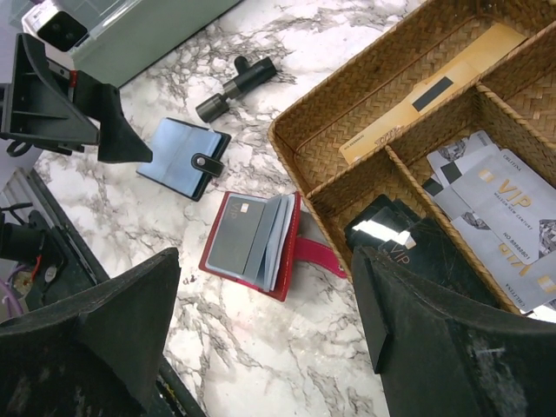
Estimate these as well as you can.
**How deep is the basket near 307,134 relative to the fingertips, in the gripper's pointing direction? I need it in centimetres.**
24.1 cm

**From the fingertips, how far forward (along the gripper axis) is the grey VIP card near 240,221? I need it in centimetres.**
16.9 cm

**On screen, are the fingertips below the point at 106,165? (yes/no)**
yes

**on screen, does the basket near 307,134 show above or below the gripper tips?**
above

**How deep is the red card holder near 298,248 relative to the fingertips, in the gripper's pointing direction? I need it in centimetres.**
11.2 cm

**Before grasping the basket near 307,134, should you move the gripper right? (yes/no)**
yes

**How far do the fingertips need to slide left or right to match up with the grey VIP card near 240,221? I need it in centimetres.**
left: 4.1 cm

